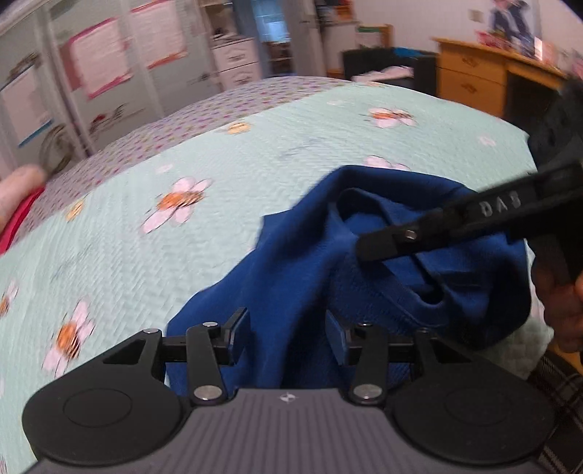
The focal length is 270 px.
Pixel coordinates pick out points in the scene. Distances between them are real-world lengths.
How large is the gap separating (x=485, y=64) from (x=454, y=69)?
210 millimetres

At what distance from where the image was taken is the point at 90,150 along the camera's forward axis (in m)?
1.801

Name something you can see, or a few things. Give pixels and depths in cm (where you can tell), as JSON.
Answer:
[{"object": "dark blue knit garment", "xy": [321, 263]}, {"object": "wooden dresser", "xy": [474, 77], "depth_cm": 94.0}, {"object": "mint bee-print bedspread", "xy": [255, 164], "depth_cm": 55.4}]

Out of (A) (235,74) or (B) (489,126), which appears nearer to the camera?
(B) (489,126)

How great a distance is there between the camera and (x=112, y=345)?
11.13 inches

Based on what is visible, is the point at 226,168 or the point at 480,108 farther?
the point at 480,108

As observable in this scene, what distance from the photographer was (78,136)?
1669 millimetres

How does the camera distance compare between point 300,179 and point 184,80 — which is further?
point 184,80

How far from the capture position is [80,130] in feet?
5.418

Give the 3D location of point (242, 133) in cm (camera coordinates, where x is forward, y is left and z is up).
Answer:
(73.0, 12.9, 33.0)

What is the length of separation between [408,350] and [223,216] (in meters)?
0.389

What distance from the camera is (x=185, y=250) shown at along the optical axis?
39.0 centimetres

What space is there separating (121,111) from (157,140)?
4.708 ft

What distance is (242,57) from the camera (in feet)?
6.550

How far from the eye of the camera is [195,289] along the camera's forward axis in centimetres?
33.0

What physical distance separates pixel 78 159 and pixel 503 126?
9.128 feet

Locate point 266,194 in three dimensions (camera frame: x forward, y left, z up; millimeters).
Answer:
(456, 35, 89)

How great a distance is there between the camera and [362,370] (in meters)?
0.069
